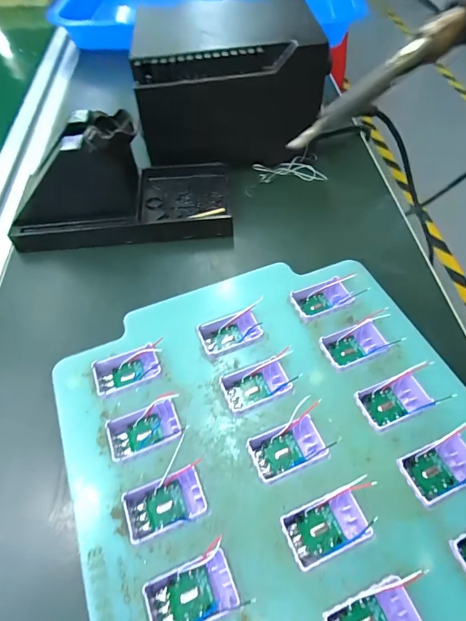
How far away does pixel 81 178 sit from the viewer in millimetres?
241

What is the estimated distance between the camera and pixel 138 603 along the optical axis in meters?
0.13

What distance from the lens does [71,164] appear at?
0.23 metres

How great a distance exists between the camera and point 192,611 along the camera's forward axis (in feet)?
0.43

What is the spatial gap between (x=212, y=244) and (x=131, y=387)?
139 millimetres

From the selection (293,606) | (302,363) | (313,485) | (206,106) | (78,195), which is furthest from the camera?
(206,106)

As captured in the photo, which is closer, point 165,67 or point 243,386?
point 243,386

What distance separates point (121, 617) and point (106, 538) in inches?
1.01

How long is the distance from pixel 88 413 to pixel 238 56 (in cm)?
25.0

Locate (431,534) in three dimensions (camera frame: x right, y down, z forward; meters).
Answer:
(0.076, 0.086, 0.139)

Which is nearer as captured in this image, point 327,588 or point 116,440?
point 327,588

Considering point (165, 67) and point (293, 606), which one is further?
point (165, 67)

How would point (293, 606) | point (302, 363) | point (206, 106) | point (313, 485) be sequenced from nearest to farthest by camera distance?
1. point (293, 606)
2. point (313, 485)
3. point (302, 363)
4. point (206, 106)

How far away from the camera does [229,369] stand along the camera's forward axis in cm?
18.0

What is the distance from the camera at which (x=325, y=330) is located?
0.631 feet

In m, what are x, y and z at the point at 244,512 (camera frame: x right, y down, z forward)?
(0.004, 0.080, 0.144)

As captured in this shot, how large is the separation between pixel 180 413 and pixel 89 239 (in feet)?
0.53

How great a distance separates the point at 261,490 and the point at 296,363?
0.201 ft

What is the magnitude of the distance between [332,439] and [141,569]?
0.09m

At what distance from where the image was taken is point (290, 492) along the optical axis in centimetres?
14.8

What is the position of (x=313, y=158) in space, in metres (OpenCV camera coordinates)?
(0.071, -0.134, 0.324)

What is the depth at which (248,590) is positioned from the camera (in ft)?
0.43

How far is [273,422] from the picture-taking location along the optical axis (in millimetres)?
164
